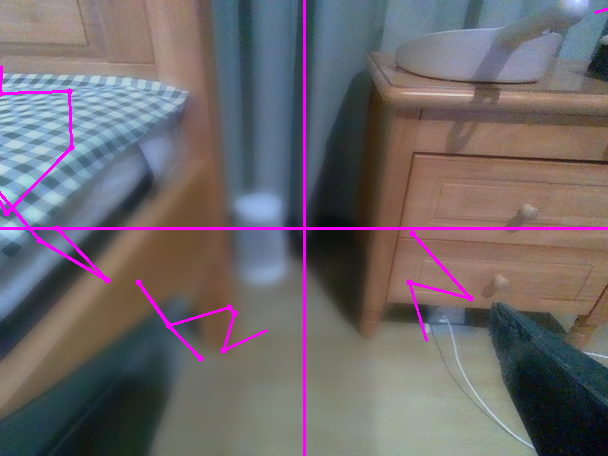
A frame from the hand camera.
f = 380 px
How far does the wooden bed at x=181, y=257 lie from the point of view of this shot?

About 43.7 cm

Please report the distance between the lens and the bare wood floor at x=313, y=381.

About 70.5 cm

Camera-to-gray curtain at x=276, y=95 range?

About 84.7 cm

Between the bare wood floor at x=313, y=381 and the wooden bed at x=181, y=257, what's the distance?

About 39.8 cm

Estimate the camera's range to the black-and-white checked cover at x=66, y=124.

About 32.2 cm

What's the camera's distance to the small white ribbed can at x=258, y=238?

About 87.5 cm

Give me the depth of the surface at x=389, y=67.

About 62.4 cm

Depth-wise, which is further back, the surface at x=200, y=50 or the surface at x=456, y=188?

The surface at x=456, y=188

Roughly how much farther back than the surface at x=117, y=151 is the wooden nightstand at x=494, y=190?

About 22.7 cm

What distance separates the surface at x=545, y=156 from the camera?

About 53.0 cm

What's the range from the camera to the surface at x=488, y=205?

About 58.1 cm

